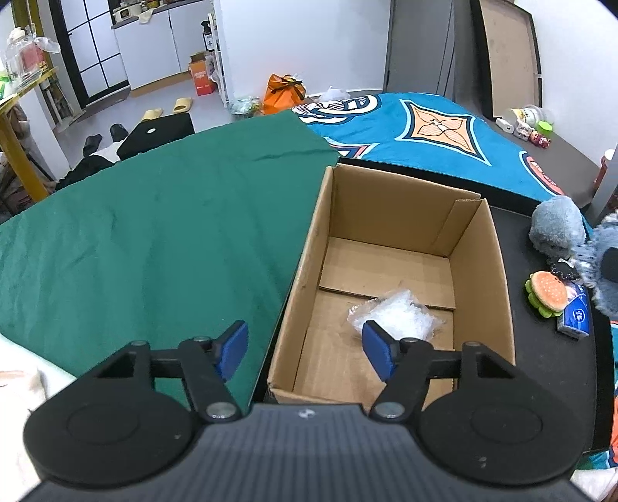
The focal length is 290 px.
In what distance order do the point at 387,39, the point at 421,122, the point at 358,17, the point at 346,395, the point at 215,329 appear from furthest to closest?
the point at 387,39, the point at 358,17, the point at 421,122, the point at 215,329, the point at 346,395

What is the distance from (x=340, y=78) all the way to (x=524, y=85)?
3.284ft

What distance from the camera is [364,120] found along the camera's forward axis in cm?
48.5

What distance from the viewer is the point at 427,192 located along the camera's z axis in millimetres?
234

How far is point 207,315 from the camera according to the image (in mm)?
275

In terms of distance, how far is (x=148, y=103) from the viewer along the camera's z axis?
5.611 feet

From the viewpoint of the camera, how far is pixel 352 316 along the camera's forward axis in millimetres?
216

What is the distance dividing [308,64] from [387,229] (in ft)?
4.377

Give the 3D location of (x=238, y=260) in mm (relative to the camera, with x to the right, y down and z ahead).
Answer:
(-75, 3, 314)

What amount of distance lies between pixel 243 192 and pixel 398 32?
1.444 metres

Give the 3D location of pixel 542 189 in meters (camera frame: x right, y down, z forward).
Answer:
(0.413, -0.118, 0.363)

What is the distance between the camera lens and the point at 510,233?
0.309 metres

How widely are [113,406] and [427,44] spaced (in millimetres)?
1529

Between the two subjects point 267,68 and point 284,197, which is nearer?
point 284,197

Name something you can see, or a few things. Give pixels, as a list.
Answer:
- clear plastic packet (394,319)

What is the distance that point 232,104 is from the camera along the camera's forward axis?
3.950ft

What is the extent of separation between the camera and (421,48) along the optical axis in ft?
3.406

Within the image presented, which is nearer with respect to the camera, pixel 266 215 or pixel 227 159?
pixel 266 215
